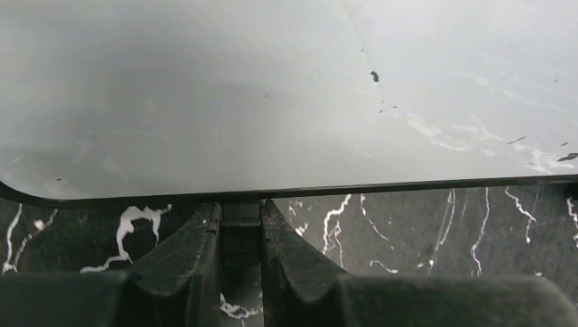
### From the camera's viewpoint, is the surface at (245, 57) closer in than the surface at (177, 159)?
Yes

### how far away is the surface at (339, 308) from the surface at (132, 54)
The vector from the surface at (132, 54) to the surface at (339, 308) has a length of 5.7 centimeters.

### I want to know how far the surface at (341, 261) is from the camera.
The surface at (341, 261) is at a depth of 16.5 centimeters.

### Given the surface at (339, 308) and the surface at (132, 54), return the one farther from the camera.
Of the surface at (339, 308) and the surface at (132, 54), the more remote from the camera is the surface at (132, 54).

### Taking depth into account, what's the distance between the surface at (342, 265) and the surface at (58, 183)?
The actual distance between the surface at (342, 265) and the surface at (58, 183) is close to 11.4 centimeters.

### How far away from the viewer does the surface at (342, 265) sit?
The scene depth at the surface at (342, 265) is 16.5 centimeters.

